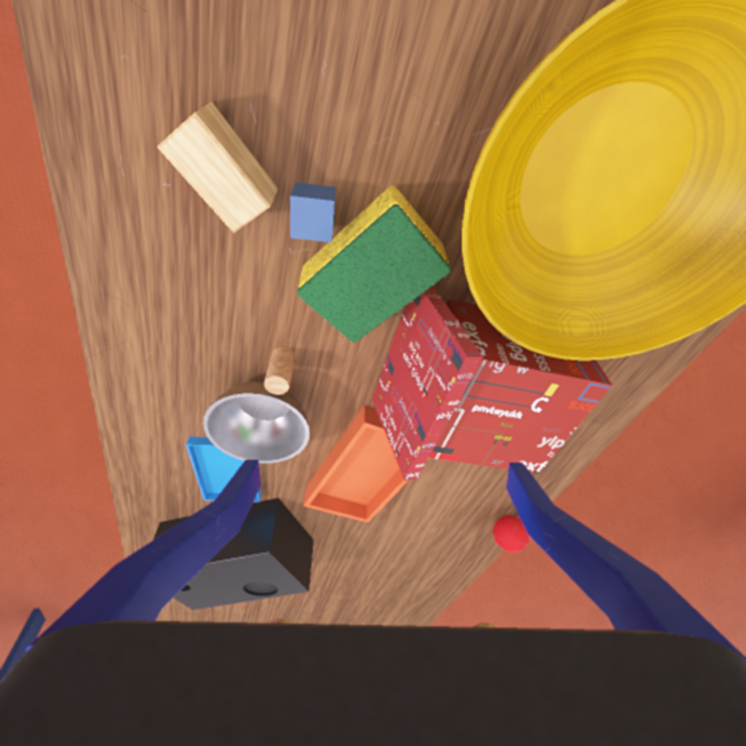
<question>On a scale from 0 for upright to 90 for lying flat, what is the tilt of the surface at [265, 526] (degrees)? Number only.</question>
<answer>0</answer>
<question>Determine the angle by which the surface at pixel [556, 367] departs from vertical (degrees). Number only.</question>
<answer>1</answer>
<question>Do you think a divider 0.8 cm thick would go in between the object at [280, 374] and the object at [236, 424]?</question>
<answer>no</answer>
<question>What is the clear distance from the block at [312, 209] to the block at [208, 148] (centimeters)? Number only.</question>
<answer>1.1</answer>
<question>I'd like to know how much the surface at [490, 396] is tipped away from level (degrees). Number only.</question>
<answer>0</answer>
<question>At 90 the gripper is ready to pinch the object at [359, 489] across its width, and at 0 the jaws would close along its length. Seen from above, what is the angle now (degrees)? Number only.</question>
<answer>62</answer>
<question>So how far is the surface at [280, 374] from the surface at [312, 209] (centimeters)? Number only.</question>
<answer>12.8</answer>
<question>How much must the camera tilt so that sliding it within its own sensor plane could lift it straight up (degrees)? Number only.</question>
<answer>49</answer>
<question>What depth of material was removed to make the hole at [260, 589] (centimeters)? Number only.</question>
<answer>0.4</answer>
